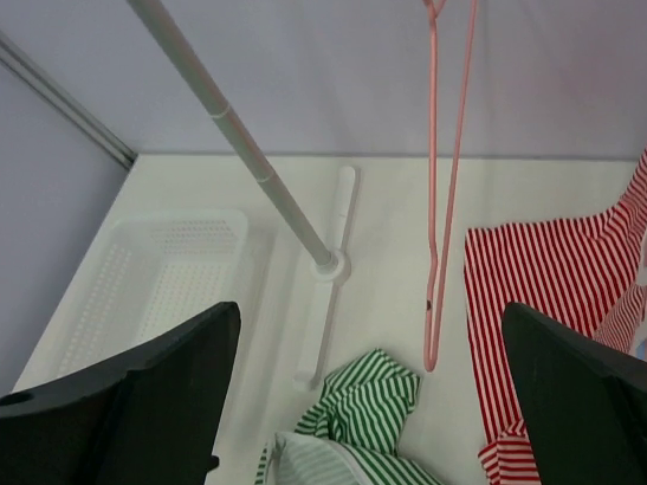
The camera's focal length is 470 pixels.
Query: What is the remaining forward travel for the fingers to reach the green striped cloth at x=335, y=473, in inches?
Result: Approx. 2.5 inches
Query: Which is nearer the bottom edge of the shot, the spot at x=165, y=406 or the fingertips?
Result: The spot at x=165, y=406
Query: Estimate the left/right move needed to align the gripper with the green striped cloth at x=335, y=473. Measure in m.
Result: 0.043 meters left
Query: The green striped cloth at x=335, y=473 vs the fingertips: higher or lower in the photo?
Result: Lower
